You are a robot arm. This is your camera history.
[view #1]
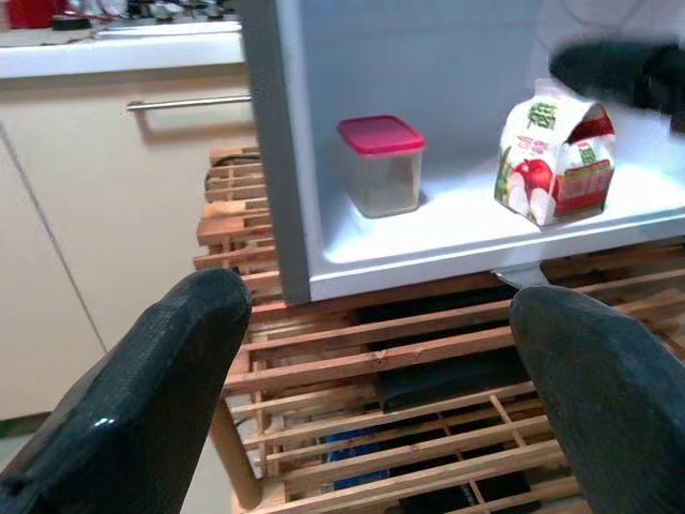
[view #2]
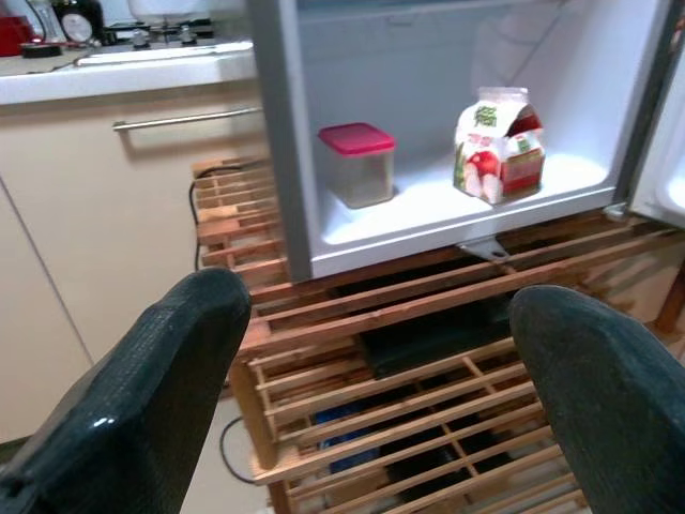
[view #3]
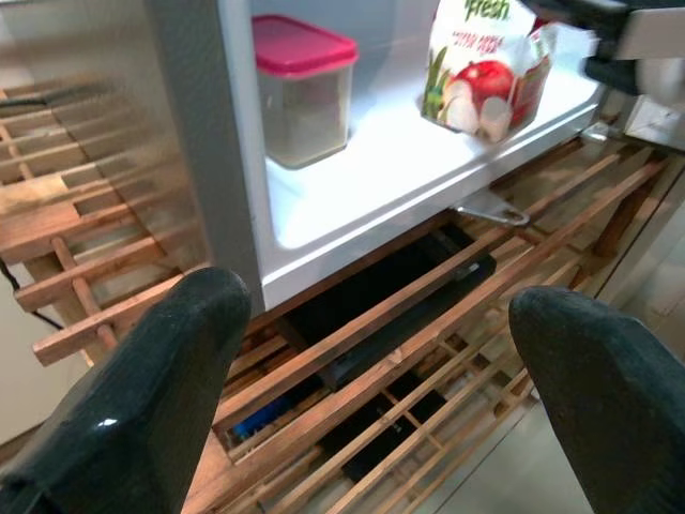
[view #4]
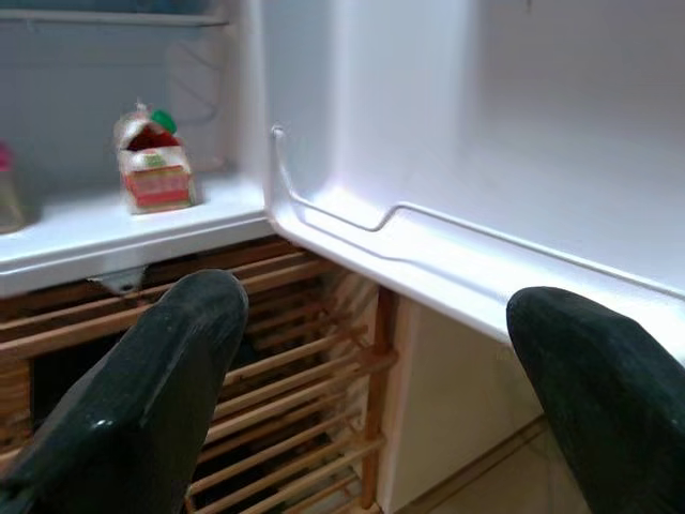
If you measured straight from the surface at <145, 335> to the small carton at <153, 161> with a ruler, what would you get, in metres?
0.429 metres
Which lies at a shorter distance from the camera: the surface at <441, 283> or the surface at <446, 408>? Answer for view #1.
The surface at <441, 283>
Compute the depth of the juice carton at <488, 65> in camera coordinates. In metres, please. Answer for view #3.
0.278 metres
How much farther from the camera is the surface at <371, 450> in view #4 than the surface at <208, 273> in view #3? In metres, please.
0.751 metres
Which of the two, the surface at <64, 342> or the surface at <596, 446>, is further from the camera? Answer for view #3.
The surface at <64, 342>
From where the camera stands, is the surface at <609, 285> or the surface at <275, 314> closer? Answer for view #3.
The surface at <275, 314>
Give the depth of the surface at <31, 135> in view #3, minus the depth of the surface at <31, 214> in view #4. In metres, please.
-0.099 metres
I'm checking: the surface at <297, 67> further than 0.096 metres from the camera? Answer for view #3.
Yes
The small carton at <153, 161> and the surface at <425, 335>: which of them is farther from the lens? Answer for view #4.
The surface at <425, 335>
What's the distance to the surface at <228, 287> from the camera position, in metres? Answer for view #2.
0.091 metres
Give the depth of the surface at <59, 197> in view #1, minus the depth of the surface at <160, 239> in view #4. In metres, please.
0.227 metres
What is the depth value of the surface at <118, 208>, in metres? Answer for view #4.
0.482 metres
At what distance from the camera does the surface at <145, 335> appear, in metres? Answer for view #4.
0.068 metres
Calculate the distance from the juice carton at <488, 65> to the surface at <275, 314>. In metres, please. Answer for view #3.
0.209 metres
